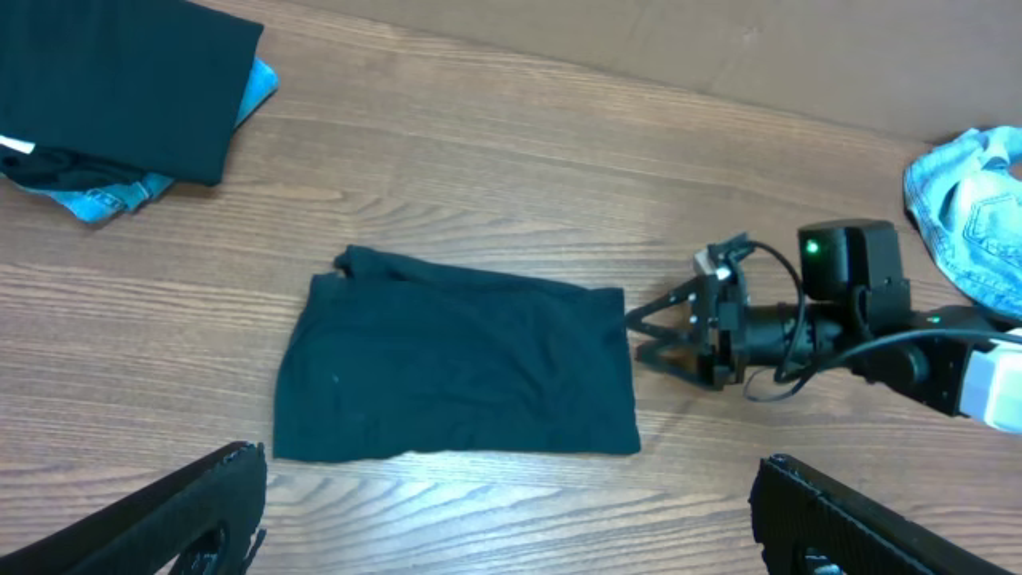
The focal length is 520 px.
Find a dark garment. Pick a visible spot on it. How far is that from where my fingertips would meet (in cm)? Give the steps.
Where the fingertips would meet: at (507, 472), depth ≈ 9.5 cm
Dark garment: at (449, 358), depth ≈ 50.0 cm
Forward = object depth − fingertip depth = 50.0 − 9.5 = 40.5 cm
Right of the fingertips ≈ -6.0 cm
Down from the fingertips ≈ 3.3 cm
Distance = √(forward² + right² + down²) = √(40.5² + (-6.0)² + 3.3²) = 41.1 cm
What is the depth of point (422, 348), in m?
0.49
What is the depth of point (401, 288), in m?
0.51
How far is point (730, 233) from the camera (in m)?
0.66
